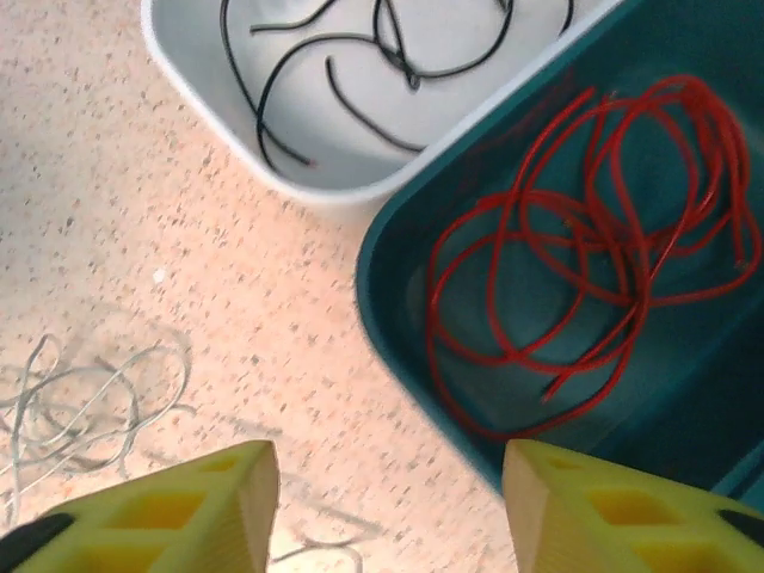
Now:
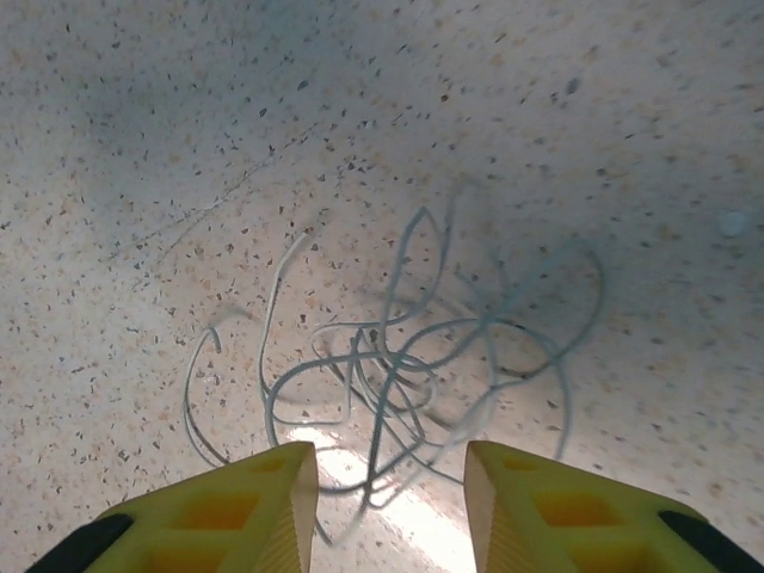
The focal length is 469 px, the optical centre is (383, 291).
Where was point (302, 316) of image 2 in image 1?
out of view
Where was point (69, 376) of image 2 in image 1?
out of view
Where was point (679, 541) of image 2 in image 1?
on the gripper
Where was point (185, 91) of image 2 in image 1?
out of view
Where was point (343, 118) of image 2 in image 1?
out of view
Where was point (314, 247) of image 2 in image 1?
out of view
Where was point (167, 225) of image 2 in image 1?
out of view
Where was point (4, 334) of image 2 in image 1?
out of view
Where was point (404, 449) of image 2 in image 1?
out of view
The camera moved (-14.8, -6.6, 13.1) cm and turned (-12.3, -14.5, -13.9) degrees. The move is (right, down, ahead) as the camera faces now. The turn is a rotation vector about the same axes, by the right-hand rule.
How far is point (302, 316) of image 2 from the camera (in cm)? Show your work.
Match in image 1: out of view, so can't triangulate
Depth by eye ≈ 17.3 cm
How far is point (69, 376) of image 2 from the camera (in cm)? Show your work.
Match in image 1: out of view, so can't triangulate
Depth by eye ≈ 20.3 cm
